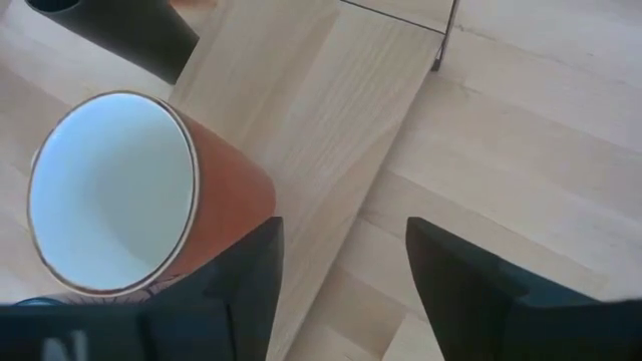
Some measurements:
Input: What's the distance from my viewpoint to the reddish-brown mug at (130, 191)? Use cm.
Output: Around 15.3 centimeters.
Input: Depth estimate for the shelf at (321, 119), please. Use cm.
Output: Around 26.1 centimeters.
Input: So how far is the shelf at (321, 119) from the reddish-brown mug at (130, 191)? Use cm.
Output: Around 15.1 centimeters.
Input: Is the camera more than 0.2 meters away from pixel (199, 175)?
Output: No.
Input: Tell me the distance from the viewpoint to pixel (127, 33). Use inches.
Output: Around 10.6 inches.
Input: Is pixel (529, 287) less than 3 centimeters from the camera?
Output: No.
